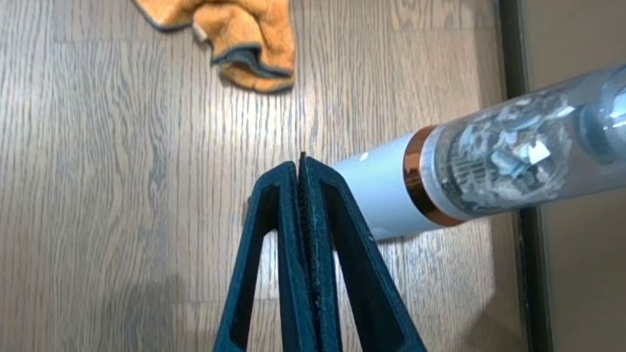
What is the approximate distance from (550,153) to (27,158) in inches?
20.20

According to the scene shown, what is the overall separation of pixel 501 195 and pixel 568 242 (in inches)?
8.92

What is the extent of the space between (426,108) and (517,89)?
0.304 ft

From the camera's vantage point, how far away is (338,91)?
63.5cm

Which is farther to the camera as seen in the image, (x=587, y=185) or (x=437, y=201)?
(x=437, y=201)

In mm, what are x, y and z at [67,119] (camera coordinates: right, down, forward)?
(-270, -63, 598)

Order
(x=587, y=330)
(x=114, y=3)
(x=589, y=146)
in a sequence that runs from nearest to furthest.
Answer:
(x=589, y=146) → (x=587, y=330) → (x=114, y=3)

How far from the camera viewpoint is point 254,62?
59.8 cm

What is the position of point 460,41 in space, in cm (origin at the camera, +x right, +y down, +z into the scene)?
(16.4, -15.1, 66.1)

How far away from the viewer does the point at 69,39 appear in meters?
0.614

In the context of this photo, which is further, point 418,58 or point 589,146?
point 418,58

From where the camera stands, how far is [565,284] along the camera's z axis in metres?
0.539

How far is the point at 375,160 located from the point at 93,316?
0.343 m

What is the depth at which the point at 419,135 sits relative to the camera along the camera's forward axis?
1.325 ft

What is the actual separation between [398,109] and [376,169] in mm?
229

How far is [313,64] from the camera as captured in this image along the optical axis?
0.638m

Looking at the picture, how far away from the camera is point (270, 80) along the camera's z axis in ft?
2.033

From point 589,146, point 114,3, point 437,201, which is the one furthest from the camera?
point 114,3

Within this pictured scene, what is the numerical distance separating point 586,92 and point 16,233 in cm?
53.7

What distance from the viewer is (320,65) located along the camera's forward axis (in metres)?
0.638

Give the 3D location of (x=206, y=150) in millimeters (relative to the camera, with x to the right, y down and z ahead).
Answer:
(-117, -28, 606)

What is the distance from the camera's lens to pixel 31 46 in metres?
0.609

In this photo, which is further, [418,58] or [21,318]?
[418,58]
